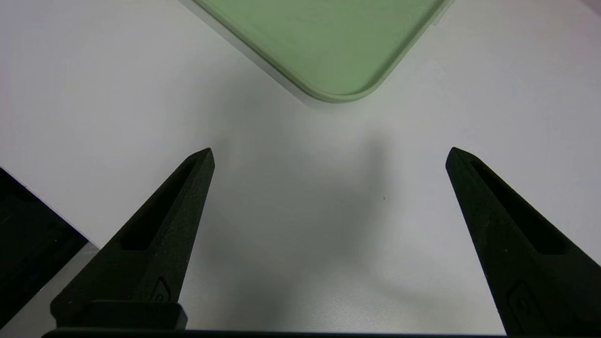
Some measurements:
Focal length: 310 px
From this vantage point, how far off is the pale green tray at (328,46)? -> The camera is 202 mm from the pale green tray at (328,46).
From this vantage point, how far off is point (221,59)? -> The camera is 192 mm from point (221,59).
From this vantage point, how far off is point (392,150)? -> The camera is 197 mm from point (392,150).
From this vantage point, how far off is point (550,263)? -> The camera is 70 mm from point (550,263).
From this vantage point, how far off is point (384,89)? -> The camera is 205 mm from point (384,89).
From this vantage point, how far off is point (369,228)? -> The camera is 185 mm from point (369,228).
